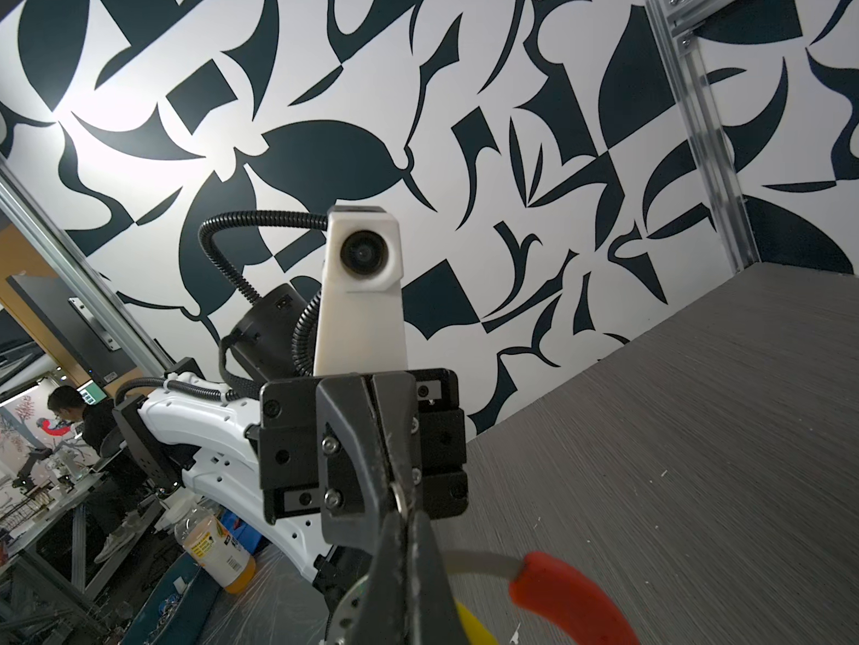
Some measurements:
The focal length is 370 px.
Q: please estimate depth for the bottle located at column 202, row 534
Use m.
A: The distance between the lens and the bottle located at column 202, row 534 is 0.685 m.
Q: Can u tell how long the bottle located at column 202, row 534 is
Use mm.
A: Judging from the image, the bottle located at column 202, row 534 is about 173 mm long.
